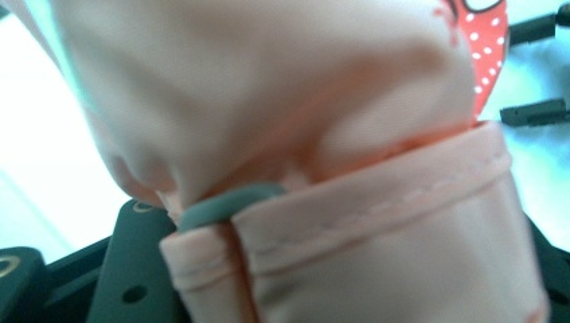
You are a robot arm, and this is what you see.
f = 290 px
Query: what is distance of the surface at x=50, y=207 to the camera
A. 22.0 centimeters B. 47.2 centimeters
Result: A. 22.0 centimeters
Query: Determine whether the surface at x=23, y=202 or the surface at x=547, y=78 is closer to the camera.
A. the surface at x=547, y=78 B. the surface at x=23, y=202
Result: B. the surface at x=23, y=202
Query: Depth estimate for the surface at x=553, y=216, please.
A. 47.1 centimeters B. 23.7 centimeters C. 11.9 centimeters
Result: B. 23.7 centimeters
Query: Length of the straight line joining the surface at x=50, y=207 and the surface at x=543, y=20?
A. 42.9 centimeters B. 5.5 centimeters C. 21.6 centimeters D. 10.9 centimeters
Result: A. 42.9 centimeters
Query: Estimate, in the real 3D scene, the distance from the surface at x=553, y=216 to the surface at x=41, y=129.
A. 42.7 centimeters B. 84.6 centimeters
Result: A. 42.7 centimeters
Query: Check: the surface at x=55, y=147 nearer than 46 centimeters to camera?
A. Yes B. No
Result: A. Yes
